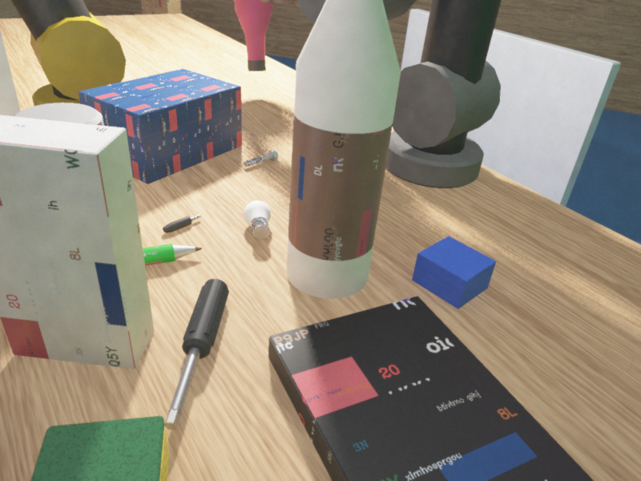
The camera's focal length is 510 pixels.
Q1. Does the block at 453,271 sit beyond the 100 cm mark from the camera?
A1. no

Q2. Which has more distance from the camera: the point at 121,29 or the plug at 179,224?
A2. the point at 121,29

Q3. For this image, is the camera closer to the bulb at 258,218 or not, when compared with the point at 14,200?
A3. no

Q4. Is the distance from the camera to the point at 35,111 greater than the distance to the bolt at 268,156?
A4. no

